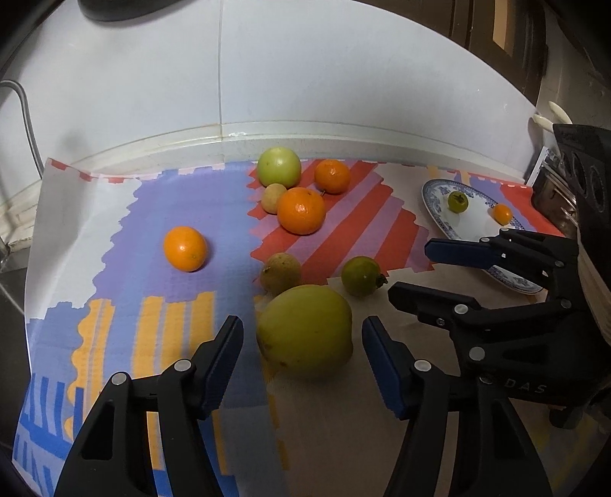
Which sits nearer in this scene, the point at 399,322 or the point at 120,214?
the point at 399,322

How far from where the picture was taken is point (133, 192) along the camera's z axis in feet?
0.76

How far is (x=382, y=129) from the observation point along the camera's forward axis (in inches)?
11.30

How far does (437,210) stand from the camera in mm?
237

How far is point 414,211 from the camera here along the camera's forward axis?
0.814ft

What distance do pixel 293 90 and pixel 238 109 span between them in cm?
7.0

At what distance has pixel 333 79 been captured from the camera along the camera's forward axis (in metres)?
0.22

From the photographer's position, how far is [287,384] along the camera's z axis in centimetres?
11.7

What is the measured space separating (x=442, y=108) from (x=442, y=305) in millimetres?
341

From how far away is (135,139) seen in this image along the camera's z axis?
8.58 inches

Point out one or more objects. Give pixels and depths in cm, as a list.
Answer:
- large yellow-green fruit (306, 331): 8.9 cm
- green apple (279, 166): 22.8 cm
- white tiled wall (306, 77): 21.8 cm

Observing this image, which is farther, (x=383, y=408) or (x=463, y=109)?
(x=463, y=109)

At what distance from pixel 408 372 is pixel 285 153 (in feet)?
0.74

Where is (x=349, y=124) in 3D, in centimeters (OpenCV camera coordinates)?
(6.4, -18.5, 27.7)

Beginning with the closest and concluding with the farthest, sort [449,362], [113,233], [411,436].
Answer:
[411,436] → [449,362] → [113,233]

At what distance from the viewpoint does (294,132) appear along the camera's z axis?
0.886 ft

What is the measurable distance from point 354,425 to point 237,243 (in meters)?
0.16

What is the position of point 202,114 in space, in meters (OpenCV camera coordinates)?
(-0.122, -0.176, 0.226)
